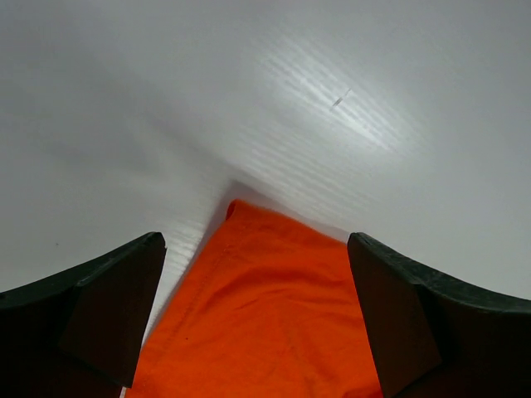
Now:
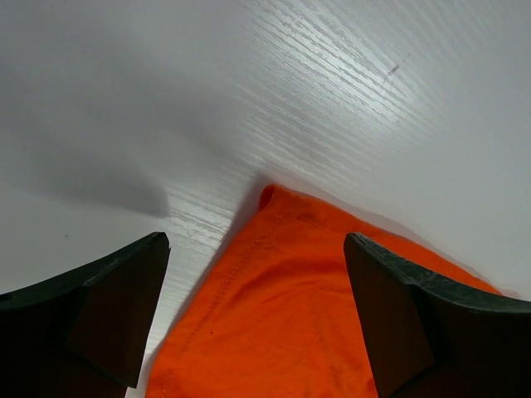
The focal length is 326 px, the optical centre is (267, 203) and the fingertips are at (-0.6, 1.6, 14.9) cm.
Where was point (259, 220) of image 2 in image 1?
[225, 230]
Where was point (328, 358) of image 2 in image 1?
[301, 368]
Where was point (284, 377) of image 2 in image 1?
[260, 387]
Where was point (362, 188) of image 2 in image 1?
[317, 203]
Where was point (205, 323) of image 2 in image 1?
[180, 329]
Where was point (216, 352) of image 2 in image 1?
[192, 359]
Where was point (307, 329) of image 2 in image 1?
[278, 338]
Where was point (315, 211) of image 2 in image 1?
[275, 222]
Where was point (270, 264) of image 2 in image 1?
[239, 273]
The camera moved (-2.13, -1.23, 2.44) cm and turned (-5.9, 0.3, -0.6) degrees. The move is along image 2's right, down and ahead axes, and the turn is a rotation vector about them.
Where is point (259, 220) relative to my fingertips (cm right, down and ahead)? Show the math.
In image 1: (225, 230)
Lens distortion: small
Without the rotation = (225, 230) rotated by (5.9, -0.3, 0.6) degrees = (223, 196)
Disparity in x = 223 - 259 = -36 px
Pixels from centre = 223 - 267 = -44 px
Depth = (focal length · move right - pixels from centre · move ahead) / disparity = (326 · (-2.13) - (-44) · 2.44) / (-36) = (-694.38 - (-107.36)) / (-36) = -587.02 / (-36) = 16.3 cm
Right of the camera = (x - centre x) · depth / focal length = (259 - 267) · 16.3 / 326 = -0.4 cm
Down from the camera = (y - centre y) · depth / focal length = (220 - 203) · 16.3 / 326 = 0.9 cm
Offset = (right, down, depth) - fingertips = (-0.4, 0.9, 16.3) - (-0.6, 1.6, 14.9) = (0.2, -0.7, 1.4) cm
Is that point where the fingertips would close? maybe
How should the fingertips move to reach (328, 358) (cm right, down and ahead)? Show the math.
In image 1: (301, 368)
Lens distortion: small
Without the rotation = (301, 368) rotated by (5.9, -0.3, 0.6) degrees = (296, 328)
Disparity in x = 296 - 328 = -32 px
Pixels from centre = 296 - 267 = 29 px
Depth = (focal length · move right - pixels from centre · move ahead) / disparity = (326 · (-2.13) - 29 · 2.44) / (-32) = (-694.38 - 70.76) / (-32) = -765.14 / (-32) = 23.9 cm
Right of the camera = (x - centre x) · depth / focal length = (328 - 267) · 23.9 / 326 = 4.5 cm
Down from the camera = (y - centre y) · depth / focal length = (358 - 203) · 23.9 / 326 = 11.4 cm
Offset = (right, down, depth) - fingertips = (4.5, 11.4, 23.9) - (-0.6, 1.6, 14.9) = (5.1, 9.8, 9.0) cm
Is that point where the fingertips would close? no
